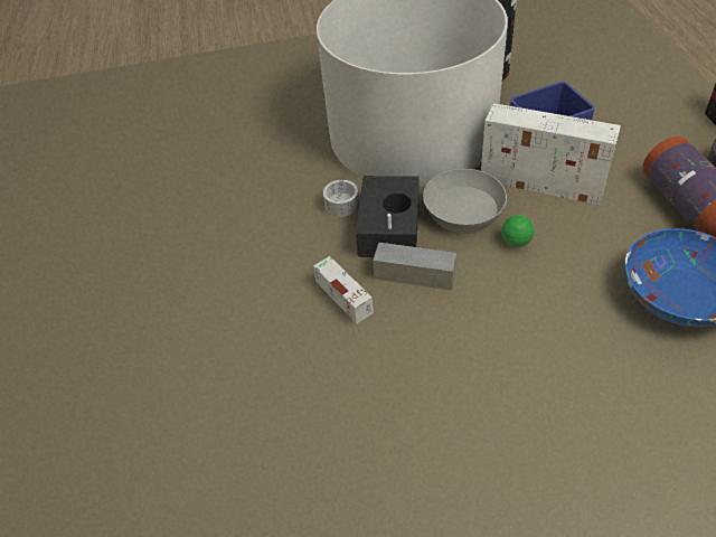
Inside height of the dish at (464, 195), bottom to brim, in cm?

2

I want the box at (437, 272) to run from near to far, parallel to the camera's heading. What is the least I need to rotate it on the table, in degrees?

71

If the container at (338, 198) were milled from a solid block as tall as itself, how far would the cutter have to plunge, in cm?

2

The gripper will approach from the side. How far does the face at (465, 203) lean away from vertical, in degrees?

90

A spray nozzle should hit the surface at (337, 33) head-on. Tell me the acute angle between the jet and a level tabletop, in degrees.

0

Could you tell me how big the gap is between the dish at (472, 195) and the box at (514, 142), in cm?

1

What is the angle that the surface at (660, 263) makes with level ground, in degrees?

40

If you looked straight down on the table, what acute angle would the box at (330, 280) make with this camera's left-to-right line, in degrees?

53

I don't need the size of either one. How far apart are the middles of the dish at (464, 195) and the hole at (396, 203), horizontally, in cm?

9

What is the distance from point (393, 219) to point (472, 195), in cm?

14

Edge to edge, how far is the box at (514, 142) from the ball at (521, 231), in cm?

8

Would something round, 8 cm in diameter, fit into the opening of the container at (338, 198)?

Nope

